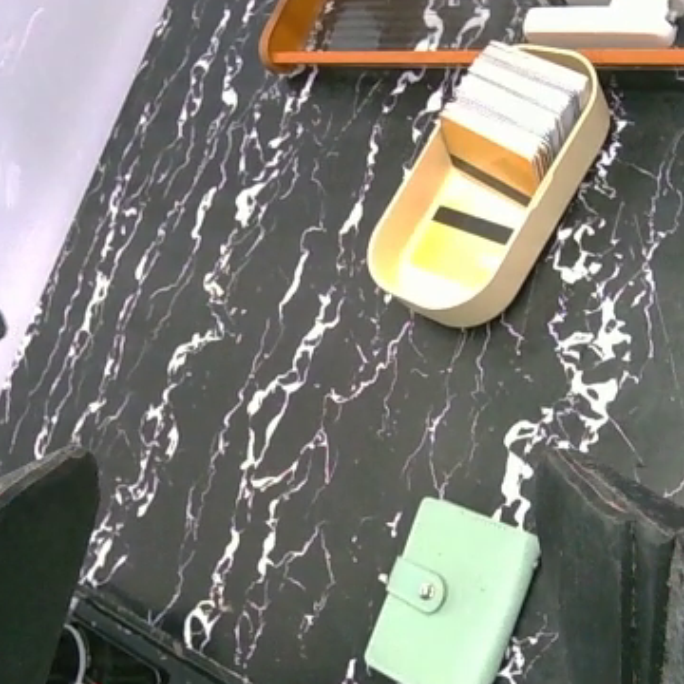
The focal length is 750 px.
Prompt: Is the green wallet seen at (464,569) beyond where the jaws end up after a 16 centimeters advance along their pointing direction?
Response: no

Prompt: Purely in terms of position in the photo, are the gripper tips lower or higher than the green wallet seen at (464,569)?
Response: higher

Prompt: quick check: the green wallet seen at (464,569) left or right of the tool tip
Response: right

